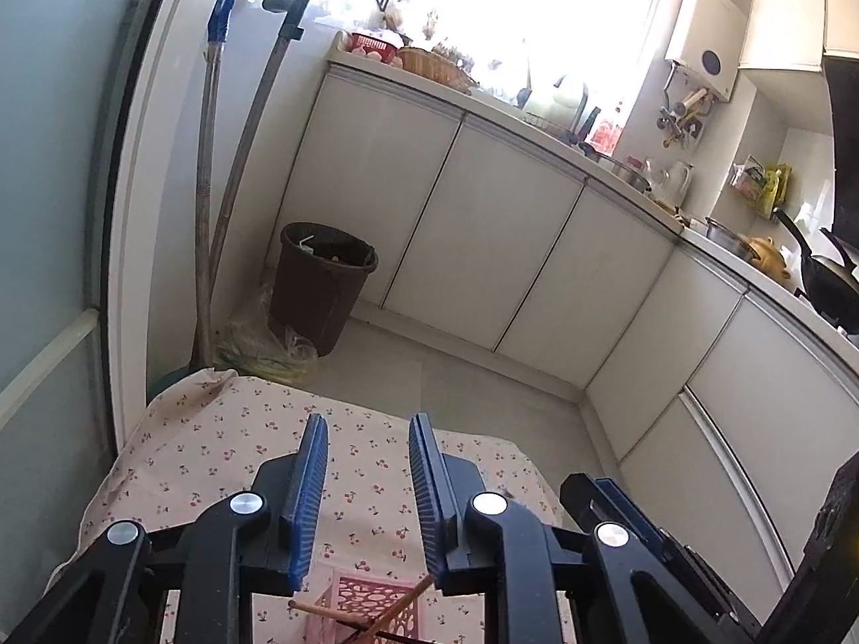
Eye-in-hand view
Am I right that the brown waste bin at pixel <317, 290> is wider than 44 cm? no
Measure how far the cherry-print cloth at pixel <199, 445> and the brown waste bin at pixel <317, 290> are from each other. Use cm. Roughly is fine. The distance is about 58 cm.
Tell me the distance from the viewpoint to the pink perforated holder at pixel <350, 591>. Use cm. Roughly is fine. Looks like 29 cm.
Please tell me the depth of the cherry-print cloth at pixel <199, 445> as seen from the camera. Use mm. Depth: 440 mm.
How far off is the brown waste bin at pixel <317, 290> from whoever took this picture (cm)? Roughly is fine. Its depth is about 97 cm.
